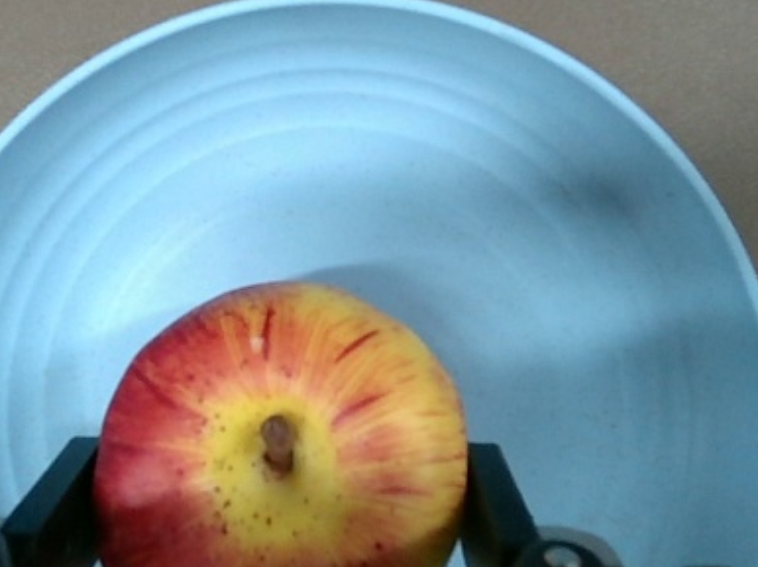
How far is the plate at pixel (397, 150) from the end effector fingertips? 3.3 inches
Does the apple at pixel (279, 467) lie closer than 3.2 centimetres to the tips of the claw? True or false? False
